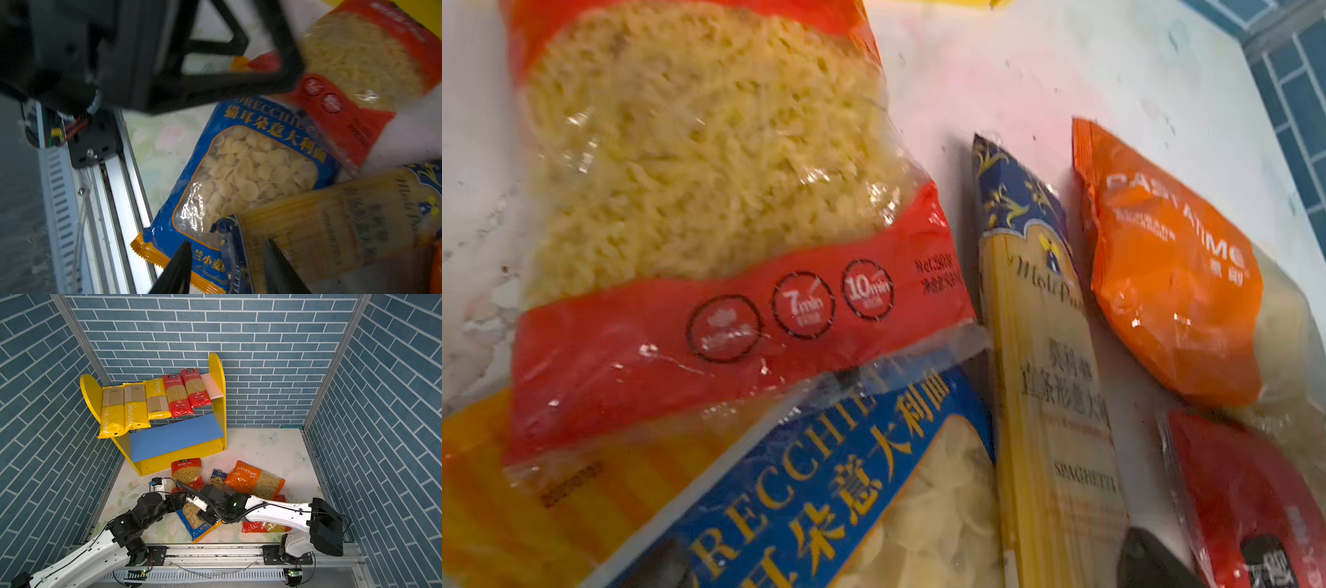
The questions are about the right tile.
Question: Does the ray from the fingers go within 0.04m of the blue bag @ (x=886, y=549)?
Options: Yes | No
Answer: No

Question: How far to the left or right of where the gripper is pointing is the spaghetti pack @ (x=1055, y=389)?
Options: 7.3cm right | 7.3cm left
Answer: 7.3cm right

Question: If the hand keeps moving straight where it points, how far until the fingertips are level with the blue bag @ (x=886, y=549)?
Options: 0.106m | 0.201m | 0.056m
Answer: 0.056m

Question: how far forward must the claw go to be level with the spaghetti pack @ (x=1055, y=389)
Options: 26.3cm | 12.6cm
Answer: 12.6cm

